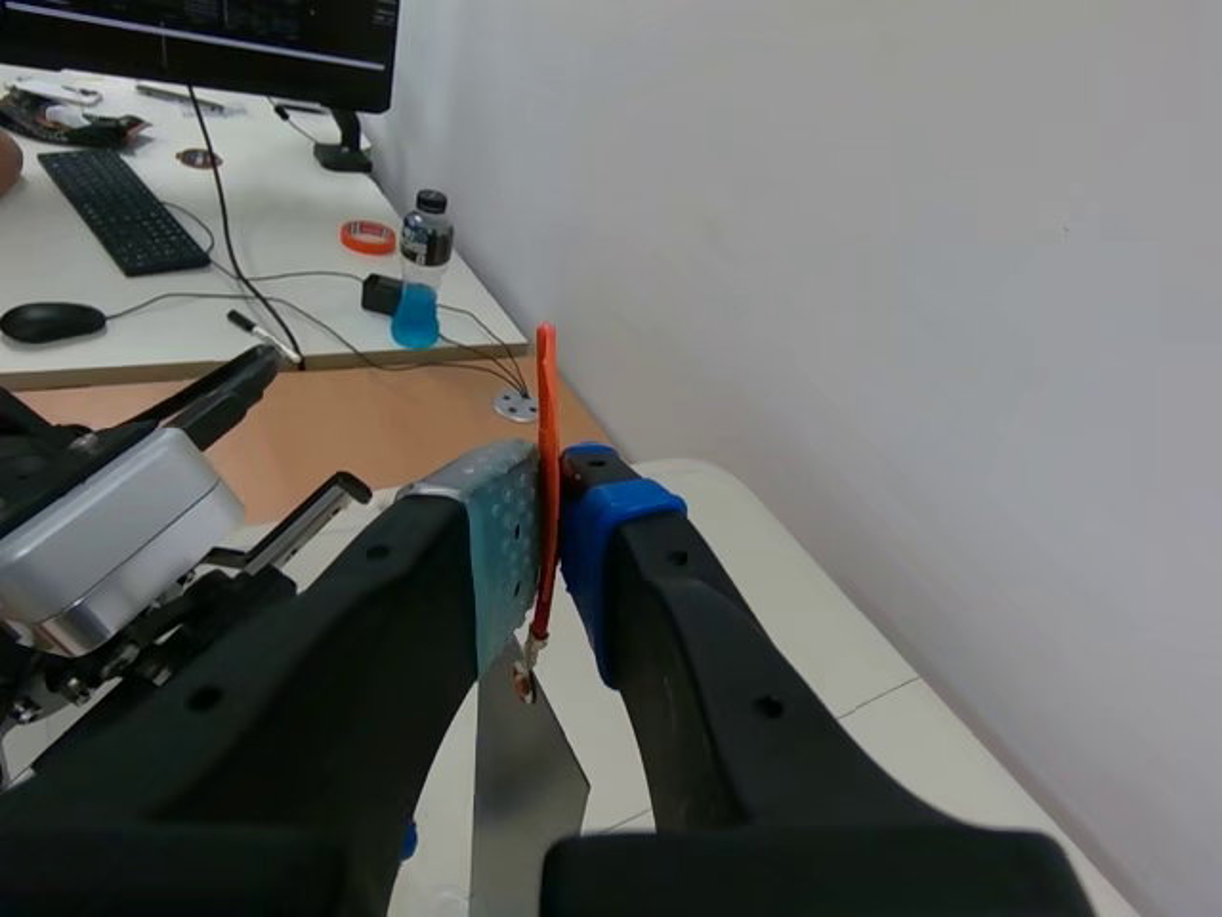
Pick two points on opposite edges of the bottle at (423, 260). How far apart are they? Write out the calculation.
Real size ≈ 22.0 cm
Edges: (411, 346), (433, 191)
Apparent size = √((433 - 411)² + (346 - 191)²) = 157 px
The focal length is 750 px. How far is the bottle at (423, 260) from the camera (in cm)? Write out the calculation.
Depth = focal length × real size / apparent size = 750 × 22.0 / 157 = 105.1 cm
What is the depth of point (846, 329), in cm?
72.0
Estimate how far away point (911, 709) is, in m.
0.54
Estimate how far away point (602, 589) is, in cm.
10.5
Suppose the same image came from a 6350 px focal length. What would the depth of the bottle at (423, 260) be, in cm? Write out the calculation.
Depth = focal length × real size / apparent size = 6350 × 22.0 / 157 = 889.8 cm
